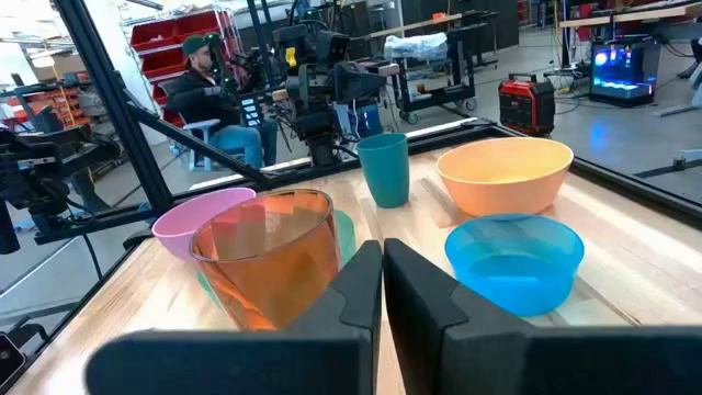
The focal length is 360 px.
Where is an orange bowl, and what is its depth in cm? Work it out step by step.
Location: (522, 185)
Edge pixels: (443, 178), (565, 173)
Apparent size = sqrt((565 - 443)**2 + (178 - 173)**2) = 122 px
Real size ~ 13.9 cm
Depth = focal length * real size / apparent size = 360 * 13.9 / 122 = 41.0 cm
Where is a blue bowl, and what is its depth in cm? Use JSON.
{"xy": [516, 252], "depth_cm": 37.7}
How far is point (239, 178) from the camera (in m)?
0.79
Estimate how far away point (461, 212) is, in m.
0.49
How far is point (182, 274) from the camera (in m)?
0.50
